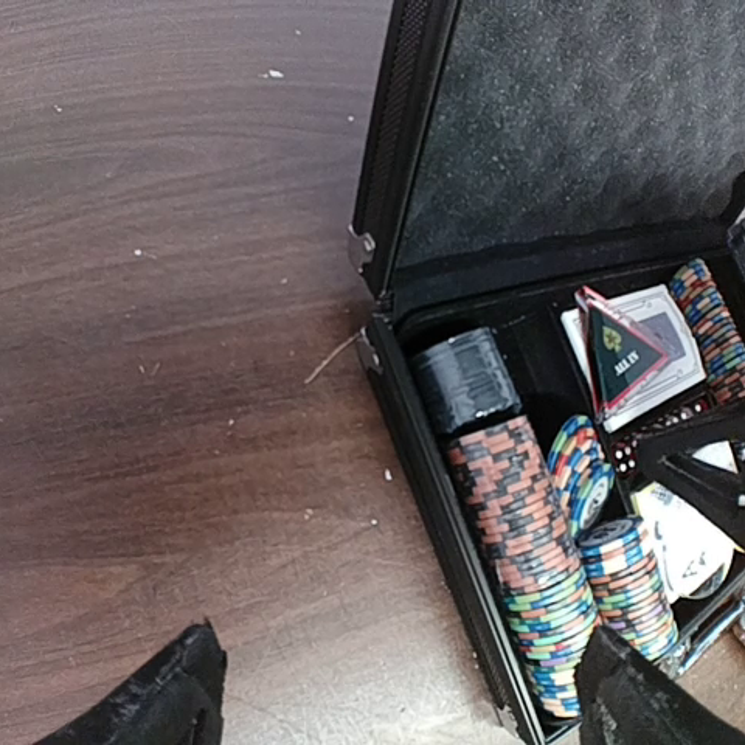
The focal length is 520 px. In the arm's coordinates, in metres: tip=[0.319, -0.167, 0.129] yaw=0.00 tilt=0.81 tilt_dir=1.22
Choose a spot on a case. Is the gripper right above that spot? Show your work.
Case: pixel (559, 148)
Where the gripper would land: (304, 603)
Error right in the picture ≈ 0.081 m
Error up in the picture ≈ 0.181 m
Picture right, in the arm's axes = (cos(yaw), sin(yaw)) = (cos(0.00), sin(0.00)) = (1.000, 0.000)
Picture up, in the arm's axes = (-sin(yaw), cos(yaw)) = (0.000, 1.000)
Move = error right * picture right + error up * picture up = 0.081 * (1.000, 0.000) + 0.181 * (0.000, 1.000) = (0.081, 0.181) m
Goal = tip + move = (0.319, -0.167) + (0.081, 0.181) = (0.400, 0.014) m
Length of the move = sqrt(0.081^2 + 0.181^2) = 0.198 m
Lined up (within 0.02 m)? 0.198 >= 0.02, so no
